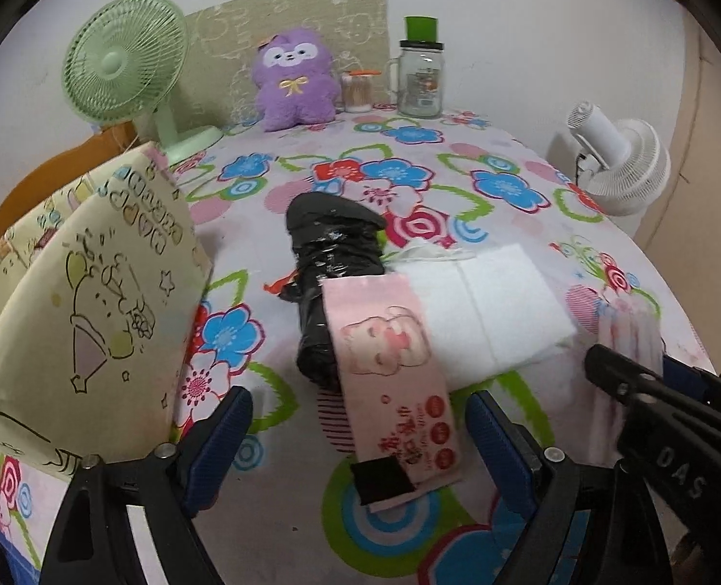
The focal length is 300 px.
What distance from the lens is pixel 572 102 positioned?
508mm

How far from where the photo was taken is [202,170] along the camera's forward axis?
0.33 meters

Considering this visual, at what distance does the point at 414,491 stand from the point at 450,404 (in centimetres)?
4.1

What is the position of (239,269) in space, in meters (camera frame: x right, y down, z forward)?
(-0.079, -0.016, 0.184)

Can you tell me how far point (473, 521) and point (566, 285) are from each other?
15.4 centimetres

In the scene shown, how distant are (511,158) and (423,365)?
327mm

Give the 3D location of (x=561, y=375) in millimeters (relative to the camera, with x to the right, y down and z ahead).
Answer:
(103, 41, 122)

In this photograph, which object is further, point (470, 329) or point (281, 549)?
point (470, 329)

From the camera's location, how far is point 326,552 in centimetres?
7.8

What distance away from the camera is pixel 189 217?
0.501ft

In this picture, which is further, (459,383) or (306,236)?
(306,236)

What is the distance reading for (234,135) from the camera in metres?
0.43

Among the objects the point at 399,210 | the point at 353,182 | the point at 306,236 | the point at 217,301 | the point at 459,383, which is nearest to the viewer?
the point at 459,383

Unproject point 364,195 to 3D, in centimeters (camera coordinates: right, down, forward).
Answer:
(0.3, -8.1, 23.9)

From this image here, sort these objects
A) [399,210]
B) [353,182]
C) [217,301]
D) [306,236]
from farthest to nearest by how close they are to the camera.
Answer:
[353,182] > [399,210] > [217,301] > [306,236]

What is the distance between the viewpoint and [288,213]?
155mm

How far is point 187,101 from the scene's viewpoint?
0.45m

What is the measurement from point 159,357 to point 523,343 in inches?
6.53

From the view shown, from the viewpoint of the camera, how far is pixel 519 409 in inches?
4.48

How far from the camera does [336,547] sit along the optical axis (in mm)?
80

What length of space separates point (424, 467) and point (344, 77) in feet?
1.81

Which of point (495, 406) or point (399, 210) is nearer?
point (495, 406)

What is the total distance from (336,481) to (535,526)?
79 mm
